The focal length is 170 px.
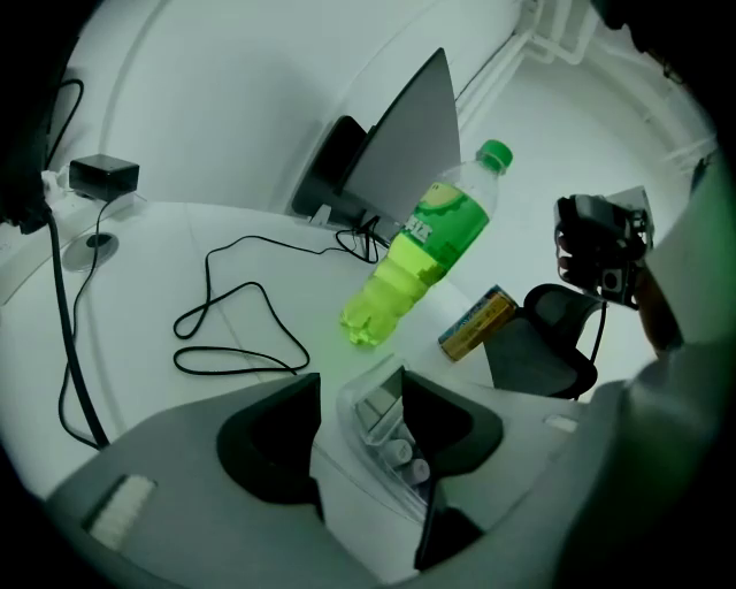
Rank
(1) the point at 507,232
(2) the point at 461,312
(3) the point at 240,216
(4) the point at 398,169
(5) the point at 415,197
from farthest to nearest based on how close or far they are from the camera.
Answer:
(1) the point at 507,232, (2) the point at 461,312, (5) the point at 415,197, (4) the point at 398,169, (3) the point at 240,216

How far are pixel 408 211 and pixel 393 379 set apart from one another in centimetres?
54.8

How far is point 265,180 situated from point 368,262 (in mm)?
331

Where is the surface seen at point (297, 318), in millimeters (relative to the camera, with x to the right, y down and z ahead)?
(-71, 27, 170)

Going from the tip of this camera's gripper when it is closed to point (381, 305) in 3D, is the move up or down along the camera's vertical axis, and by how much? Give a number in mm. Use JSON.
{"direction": "up", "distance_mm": 41}

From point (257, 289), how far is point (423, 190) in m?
0.570

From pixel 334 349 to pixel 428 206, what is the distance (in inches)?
6.11

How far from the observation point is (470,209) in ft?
0.368

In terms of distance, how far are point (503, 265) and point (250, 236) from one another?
1.319 meters

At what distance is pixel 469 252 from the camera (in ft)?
3.455

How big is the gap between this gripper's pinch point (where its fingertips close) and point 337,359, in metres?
0.062

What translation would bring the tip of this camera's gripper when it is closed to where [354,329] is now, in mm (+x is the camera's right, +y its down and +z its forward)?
(-21, -13, 73)

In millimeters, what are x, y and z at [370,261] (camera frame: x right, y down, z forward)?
(11, -77, 434)

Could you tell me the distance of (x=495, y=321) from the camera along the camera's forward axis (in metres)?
0.234

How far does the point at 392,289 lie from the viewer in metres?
0.156

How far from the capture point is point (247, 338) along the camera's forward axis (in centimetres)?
12.1

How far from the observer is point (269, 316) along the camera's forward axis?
14.9cm

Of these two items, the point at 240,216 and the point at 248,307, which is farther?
the point at 240,216

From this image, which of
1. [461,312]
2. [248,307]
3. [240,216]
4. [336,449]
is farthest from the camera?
[461,312]

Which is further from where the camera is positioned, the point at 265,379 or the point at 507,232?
the point at 507,232

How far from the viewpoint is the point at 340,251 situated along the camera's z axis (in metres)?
0.382

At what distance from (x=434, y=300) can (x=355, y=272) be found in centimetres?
28.8

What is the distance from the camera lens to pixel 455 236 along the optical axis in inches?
4.80

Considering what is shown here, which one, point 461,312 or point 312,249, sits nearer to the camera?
point 312,249

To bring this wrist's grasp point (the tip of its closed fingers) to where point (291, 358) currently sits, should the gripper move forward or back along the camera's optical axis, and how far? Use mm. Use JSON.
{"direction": "forward", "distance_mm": 22}

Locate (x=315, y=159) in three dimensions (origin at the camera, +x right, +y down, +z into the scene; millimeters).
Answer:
(-103, -271, 295)

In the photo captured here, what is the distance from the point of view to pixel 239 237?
209mm
